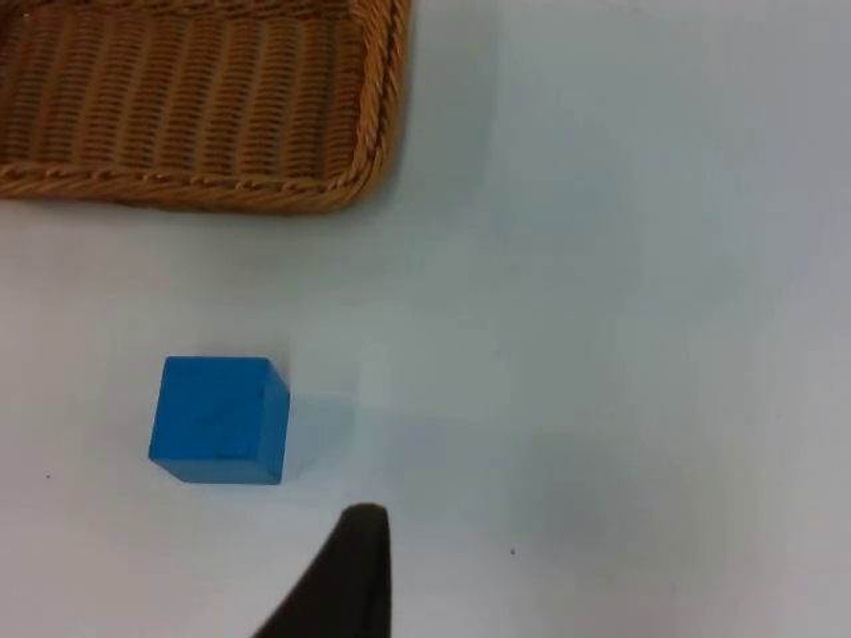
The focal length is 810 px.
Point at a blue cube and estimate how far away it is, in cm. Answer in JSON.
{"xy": [222, 408], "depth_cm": 36.6}
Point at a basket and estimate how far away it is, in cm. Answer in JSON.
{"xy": [229, 105], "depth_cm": 48.0}
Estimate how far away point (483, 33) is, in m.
0.51
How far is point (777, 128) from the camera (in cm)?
46.4
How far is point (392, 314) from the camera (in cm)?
43.5
